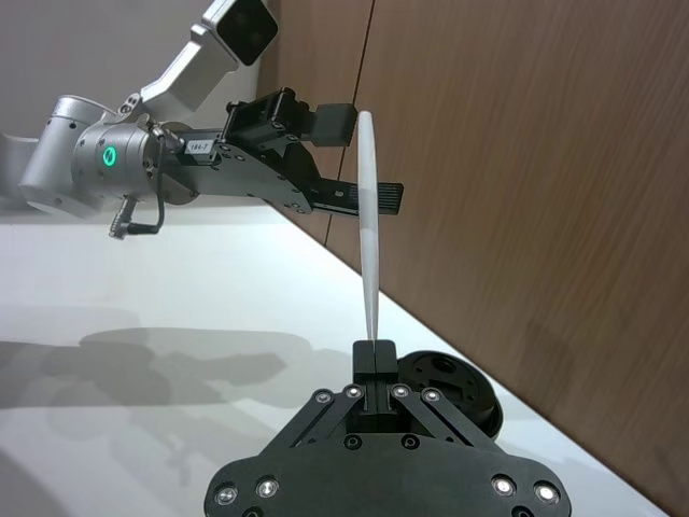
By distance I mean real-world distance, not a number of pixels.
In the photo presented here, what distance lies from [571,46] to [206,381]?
478 millimetres

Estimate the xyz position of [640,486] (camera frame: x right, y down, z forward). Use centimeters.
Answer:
(26.9, 20.7, 38.2)

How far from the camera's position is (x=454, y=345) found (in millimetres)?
559

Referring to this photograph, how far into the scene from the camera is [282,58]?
881 mm

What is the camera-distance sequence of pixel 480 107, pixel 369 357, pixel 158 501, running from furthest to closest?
pixel 480 107, pixel 158 501, pixel 369 357

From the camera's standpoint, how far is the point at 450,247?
54.0 centimetres

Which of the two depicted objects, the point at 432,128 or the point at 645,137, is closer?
the point at 645,137

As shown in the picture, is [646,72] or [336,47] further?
[336,47]

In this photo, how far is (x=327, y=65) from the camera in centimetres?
73.9

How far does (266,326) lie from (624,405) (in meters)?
0.385

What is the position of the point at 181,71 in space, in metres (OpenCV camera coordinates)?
(-0.121, -0.139, 0.313)

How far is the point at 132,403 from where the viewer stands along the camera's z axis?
0.390m

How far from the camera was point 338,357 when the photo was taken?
0.491m

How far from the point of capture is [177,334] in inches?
19.28

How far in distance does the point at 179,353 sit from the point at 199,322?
0.205ft

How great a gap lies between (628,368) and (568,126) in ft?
0.752

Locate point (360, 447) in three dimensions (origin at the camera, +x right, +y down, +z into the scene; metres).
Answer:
(0.004, 0.048, 0.107)

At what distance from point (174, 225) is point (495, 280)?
1.887 ft

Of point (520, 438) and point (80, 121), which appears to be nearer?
point (80, 121)

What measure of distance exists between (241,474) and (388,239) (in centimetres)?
56.7

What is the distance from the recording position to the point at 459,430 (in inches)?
4.74

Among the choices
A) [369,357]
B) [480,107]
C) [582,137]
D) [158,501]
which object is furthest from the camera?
[480,107]

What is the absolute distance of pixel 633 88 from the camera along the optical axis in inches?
13.84
